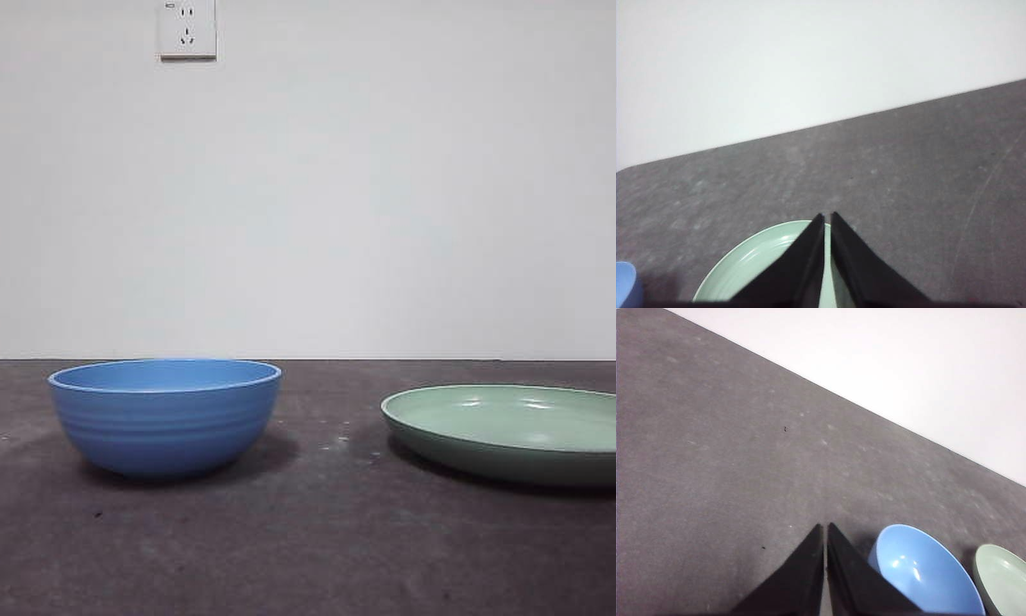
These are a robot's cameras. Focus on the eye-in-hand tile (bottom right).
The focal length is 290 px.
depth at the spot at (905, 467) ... 62 cm
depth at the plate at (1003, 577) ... 49 cm
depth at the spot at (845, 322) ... 65 cm
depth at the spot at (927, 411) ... 79 cm
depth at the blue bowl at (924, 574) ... 36 cm
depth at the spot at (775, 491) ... 37 cm
